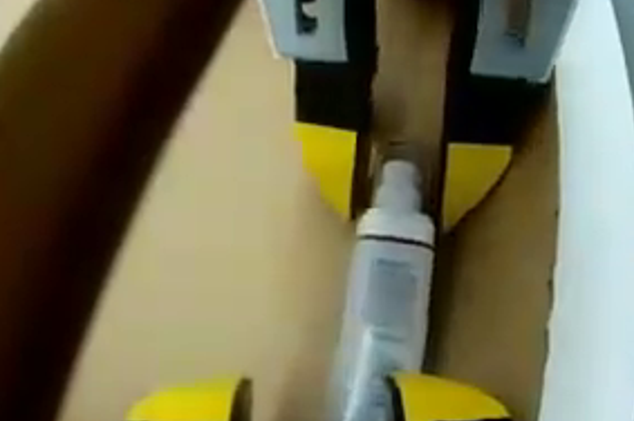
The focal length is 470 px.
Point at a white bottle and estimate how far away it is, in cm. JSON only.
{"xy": [388, 283], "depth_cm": 14.9}
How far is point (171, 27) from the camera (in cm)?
20.1
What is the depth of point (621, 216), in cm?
20.8
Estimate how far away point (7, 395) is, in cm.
12.5
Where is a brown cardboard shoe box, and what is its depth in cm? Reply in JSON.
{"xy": [45, 211], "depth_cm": 14.3}
